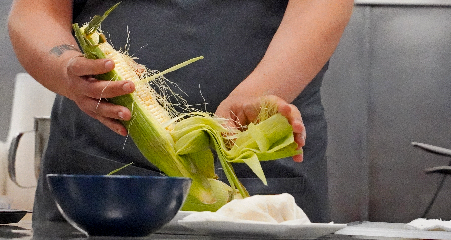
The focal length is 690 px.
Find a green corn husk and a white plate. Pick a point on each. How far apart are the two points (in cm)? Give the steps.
Green corn husk: pixel (194, 135), depth ≈ 99.0 cm
White plate: pixel (262, 229), depth ≈ 79.4 cm
Offset across the image ≈ 13.6 cm
Depth offset = 99.0 - 79.4 = 19.6 cm
Distance = √(offset across the image² + depth offset²) = √(13.6² + 19.6²) = 23.9 cm
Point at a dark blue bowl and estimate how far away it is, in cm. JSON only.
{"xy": [118, 202], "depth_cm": 78.6}
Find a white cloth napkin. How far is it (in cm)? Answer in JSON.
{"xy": [257, 211], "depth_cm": 82.1}
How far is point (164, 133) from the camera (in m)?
1.055
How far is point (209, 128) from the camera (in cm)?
99.4
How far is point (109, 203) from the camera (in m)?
0.786
